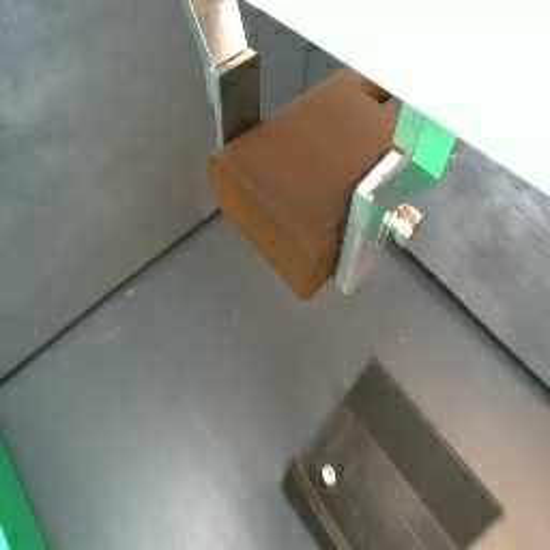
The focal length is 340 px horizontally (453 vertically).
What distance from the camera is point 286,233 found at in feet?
0.402

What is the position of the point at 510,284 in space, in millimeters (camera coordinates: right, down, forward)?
(231, 5, 318)

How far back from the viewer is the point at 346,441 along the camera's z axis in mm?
280

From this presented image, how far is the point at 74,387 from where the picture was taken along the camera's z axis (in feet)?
0.971

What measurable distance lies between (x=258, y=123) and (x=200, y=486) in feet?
0.714

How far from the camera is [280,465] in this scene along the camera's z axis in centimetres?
27.7

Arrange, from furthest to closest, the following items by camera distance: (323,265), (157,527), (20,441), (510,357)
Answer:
(510,357)
(20,441)
(157,527)
(323,265)

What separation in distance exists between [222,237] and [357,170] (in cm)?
25.2

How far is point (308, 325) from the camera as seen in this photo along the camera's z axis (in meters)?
0.332

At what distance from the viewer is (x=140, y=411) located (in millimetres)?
290

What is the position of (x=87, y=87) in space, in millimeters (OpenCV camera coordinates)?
(-164, -129, 302)

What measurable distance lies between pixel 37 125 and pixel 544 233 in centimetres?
45.6

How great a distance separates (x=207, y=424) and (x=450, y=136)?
25.5cm

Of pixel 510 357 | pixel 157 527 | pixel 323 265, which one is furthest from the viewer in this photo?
pixel 510 357

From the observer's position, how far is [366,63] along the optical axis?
7.9 centimetres

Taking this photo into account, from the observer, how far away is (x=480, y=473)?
28.0 centimetres

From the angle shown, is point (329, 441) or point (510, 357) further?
point (510, 357)

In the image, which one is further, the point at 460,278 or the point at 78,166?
the point at 460,278

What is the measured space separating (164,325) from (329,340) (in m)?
0.160

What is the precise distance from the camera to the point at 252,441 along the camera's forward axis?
283 mm

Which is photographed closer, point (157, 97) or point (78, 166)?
point (78, 166)

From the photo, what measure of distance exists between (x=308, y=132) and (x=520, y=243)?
276mm

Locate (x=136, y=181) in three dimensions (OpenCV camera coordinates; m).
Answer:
(-0.131, -0.071, 0.331)
